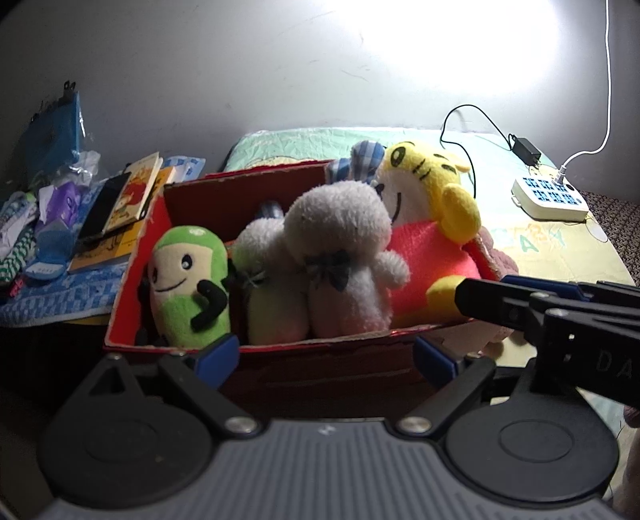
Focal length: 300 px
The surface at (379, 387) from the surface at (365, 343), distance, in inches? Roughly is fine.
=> 4 in
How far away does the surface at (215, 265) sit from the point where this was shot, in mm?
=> 230 mm
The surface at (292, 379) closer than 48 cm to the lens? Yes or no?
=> yes
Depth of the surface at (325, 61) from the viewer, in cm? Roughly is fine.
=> 51 cm
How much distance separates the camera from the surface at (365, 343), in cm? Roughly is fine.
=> 17 cm
